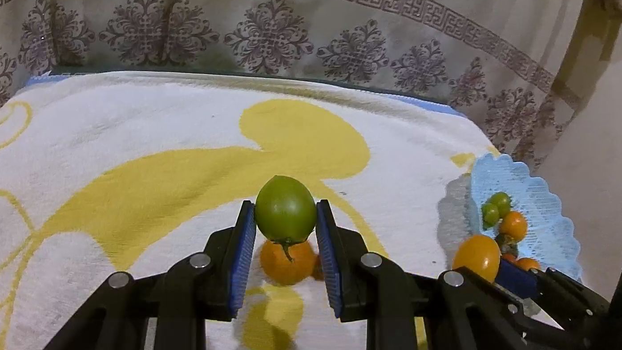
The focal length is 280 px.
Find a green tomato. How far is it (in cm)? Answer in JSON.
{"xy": [489, 211], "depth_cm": 24.4}
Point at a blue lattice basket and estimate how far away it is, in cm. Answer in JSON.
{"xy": [514, 175], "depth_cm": 28.1}
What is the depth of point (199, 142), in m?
0.260
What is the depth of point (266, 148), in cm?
27.9
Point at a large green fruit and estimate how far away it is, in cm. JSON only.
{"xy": [284, 213], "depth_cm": 11.1}
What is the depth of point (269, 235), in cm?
11.5
